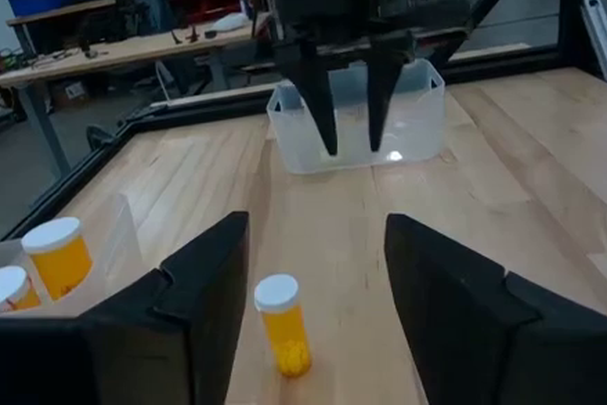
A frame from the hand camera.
(1) The orange medicine bottle near <277, 306> — how wide is it in reality in meters?
Solution: 0.021 m
